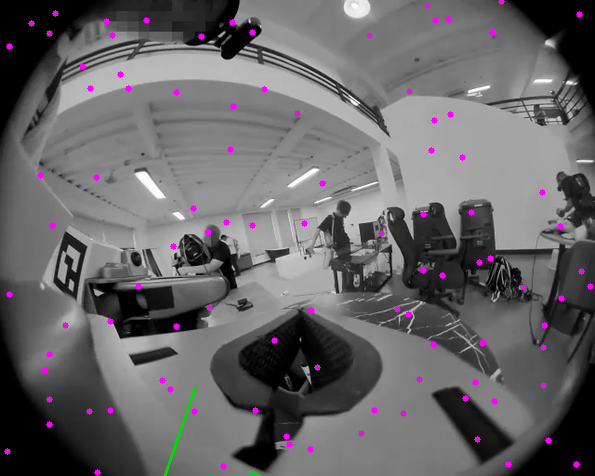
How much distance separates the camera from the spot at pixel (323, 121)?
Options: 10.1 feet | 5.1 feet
5.1 feet
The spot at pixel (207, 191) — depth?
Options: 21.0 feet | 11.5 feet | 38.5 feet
11.5 feet
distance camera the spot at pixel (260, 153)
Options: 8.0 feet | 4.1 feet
8.0 feet
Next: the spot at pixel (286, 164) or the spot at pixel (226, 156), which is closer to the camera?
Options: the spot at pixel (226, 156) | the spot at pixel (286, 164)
the spot at pixel (226, 156)
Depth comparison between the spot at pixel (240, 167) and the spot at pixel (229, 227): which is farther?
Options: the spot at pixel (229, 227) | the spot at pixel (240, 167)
the spot at pixel (229, 227)
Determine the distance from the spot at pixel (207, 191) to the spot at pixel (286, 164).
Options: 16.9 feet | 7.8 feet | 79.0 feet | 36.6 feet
7.8 feet
